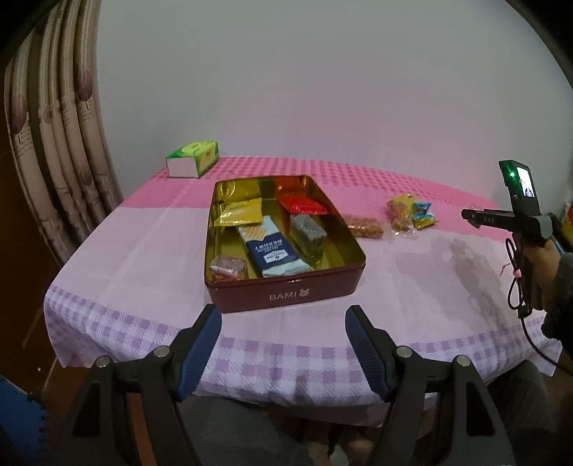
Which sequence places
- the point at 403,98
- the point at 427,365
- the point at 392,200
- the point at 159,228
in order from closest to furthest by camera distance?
the point at 427,365, the point at 159,228, the point at 392,200, the point at 403,98

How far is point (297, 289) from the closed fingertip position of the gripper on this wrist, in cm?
10.4

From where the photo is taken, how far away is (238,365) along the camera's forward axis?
0.629 feet

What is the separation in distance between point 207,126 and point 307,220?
501mm

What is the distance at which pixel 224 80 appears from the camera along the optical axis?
1.563 feet

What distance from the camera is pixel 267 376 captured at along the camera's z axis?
185 mm

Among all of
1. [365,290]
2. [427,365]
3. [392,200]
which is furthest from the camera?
[392,200]

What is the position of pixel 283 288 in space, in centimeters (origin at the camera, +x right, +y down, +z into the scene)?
(0.0, 4.2, 22.6)

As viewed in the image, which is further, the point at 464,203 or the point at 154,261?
the point at 464,203

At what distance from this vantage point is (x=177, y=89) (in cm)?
48.8

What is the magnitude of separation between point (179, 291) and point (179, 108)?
1.958 ft

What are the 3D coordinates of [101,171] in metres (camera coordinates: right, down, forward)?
(-0.744, -0.309, 0.627)

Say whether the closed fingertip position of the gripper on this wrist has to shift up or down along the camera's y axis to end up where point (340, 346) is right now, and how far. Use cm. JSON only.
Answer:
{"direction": "down", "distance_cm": 7.0}

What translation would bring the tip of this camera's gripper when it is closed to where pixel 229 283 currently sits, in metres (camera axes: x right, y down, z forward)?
(-0.052, 0.000, 0.079)

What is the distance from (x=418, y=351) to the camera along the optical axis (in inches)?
7.78

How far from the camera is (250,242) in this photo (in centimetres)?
30.5

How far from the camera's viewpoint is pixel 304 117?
53.8 centimetres

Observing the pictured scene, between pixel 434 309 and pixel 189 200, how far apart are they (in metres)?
0.476

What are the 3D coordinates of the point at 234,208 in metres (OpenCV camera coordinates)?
(-0.080, -0.063, 0.348)

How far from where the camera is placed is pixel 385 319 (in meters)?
0.233

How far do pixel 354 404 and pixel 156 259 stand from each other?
323 millimetres

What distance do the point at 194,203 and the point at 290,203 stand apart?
0.663 feet

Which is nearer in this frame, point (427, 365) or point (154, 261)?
point (427, 365)

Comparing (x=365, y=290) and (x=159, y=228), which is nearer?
(x=365, y=290)

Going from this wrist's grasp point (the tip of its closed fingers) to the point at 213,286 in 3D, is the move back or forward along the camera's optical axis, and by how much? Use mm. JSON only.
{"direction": "forward", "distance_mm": 79}

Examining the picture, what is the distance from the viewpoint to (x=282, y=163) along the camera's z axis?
0.586 metres

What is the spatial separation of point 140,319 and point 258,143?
0.562 m
